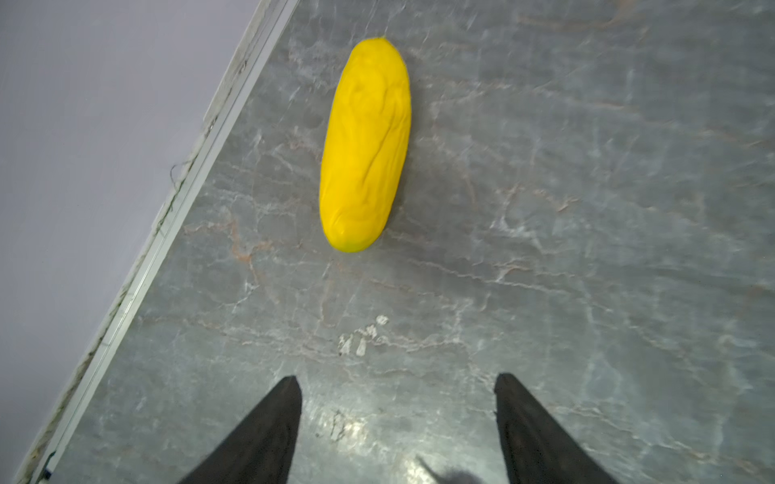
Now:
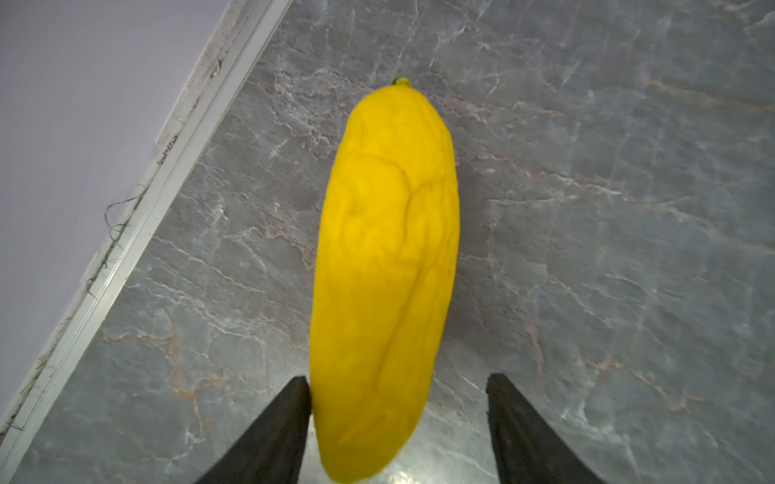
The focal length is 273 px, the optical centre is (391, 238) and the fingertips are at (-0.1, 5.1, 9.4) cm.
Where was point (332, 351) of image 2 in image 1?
[339, 158]
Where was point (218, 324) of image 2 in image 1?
[263, 208]
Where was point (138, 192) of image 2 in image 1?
[191, 157]
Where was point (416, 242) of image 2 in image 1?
[389, 110]
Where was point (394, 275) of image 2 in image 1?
[378, 121]
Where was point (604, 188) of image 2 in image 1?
[500, 84]
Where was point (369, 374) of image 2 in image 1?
[360, 173]
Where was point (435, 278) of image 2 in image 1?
[398, 135]
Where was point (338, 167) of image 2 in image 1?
[347, 70]
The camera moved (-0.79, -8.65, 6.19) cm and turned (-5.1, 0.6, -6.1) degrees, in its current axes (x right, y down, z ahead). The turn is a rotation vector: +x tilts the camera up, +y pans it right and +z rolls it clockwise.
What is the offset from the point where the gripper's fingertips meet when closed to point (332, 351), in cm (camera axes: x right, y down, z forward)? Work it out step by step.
Match in image 1: (339, 158)
Lens distortion: small, but non-square pixels can throw off triangulation
Estimated depth ≈ 8.2 cm
Right of the camera ≈ -1.8 cm
Down from the camera ≈ 3.2 cm
Offset = (right, down, depth) − fingertips = (-1.8, 3.2, 8.2) − (-0.1, 5.1, 9.4) = (-1.7, -1.9, -1.2) cm
Between the fingers? no
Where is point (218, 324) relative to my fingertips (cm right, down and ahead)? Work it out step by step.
Match in image 1: (263, 208)
Lens distortion: small
Corrected for the turn = (263, 208) rotated by (5.1, -0.6, 6.1) degrees = (263, 169)
Shift in y = 169 − 324 = -155 px
Pixels from centre = 169 − 238 = -69 px
Depth = (focal length × move down − pixels from centre × move ahead) / shift = (273 × (-8.65) − (-69) × 6.19) / (-155) = (-2361.45 − (-427.11)) / (-155) = -1934.34 / (-155) = 12.5 cm
Right of the camera ≈ -7.9 cm
Down from the camera ≈ 3.7 cm
Offset = (right, down, depth) − fingertips = (-7.9, 3.7, 12.5) − (-0.1, 5.1, 9.4) = (-7.8, -1.4, 3.1) cm
Between the fingers? no
